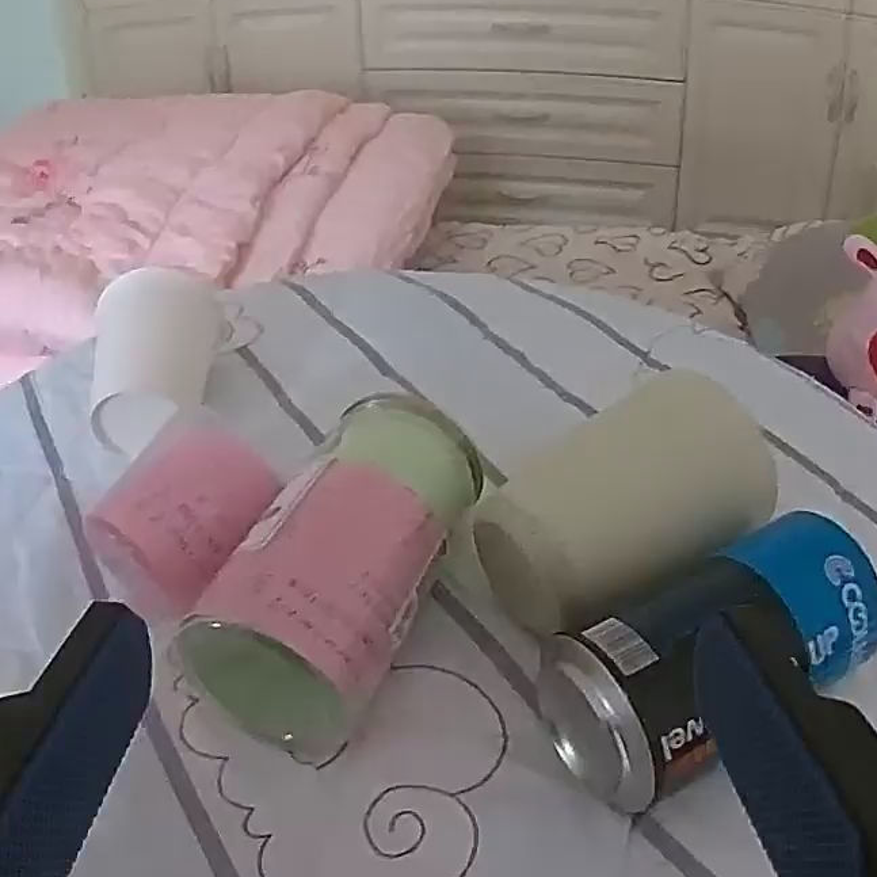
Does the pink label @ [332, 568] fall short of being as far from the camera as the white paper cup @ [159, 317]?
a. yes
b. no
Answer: a
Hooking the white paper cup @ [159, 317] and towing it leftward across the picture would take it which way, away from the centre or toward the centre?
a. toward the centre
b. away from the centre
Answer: b
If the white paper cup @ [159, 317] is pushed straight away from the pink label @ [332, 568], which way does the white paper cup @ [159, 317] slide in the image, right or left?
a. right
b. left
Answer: b
